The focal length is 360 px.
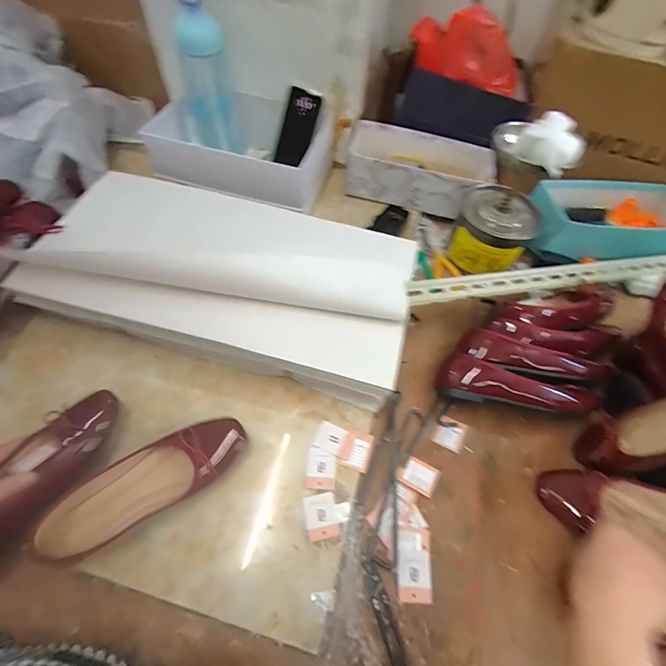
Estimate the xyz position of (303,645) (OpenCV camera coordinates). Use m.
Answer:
(-0.032, 0.329, 0.377)

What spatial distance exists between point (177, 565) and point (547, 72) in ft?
3.302

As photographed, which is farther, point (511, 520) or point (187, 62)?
point (187, 62)

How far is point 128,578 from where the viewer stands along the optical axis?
40.0 cm

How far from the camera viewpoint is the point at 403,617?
1.328ft

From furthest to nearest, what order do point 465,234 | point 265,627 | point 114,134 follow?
1. point 114,134
2. point 465,234
3. point 265,627

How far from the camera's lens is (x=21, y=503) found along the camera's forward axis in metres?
0.397

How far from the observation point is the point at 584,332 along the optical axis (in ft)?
1.867

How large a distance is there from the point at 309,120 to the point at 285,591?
774mm

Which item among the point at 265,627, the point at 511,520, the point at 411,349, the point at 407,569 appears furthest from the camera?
the point at 411,349

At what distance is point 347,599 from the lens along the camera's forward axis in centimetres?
40.7

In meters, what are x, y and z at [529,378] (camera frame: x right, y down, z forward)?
(0.289, 0.066, 0.525)

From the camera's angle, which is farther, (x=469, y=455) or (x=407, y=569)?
(x=469, y=455)

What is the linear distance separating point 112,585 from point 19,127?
0.793m

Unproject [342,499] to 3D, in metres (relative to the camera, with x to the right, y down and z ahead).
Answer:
(0.011, 0.210, 0.450)

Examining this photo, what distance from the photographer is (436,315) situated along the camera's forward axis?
0.619 meters

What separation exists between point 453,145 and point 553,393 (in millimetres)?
509

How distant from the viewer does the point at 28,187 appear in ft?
2.158

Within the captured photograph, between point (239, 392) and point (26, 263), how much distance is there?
33.5 centimetres

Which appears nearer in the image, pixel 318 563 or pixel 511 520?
pixel 318 563

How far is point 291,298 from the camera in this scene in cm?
48.4

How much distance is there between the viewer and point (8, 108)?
0.626 m

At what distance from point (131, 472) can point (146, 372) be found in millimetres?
144
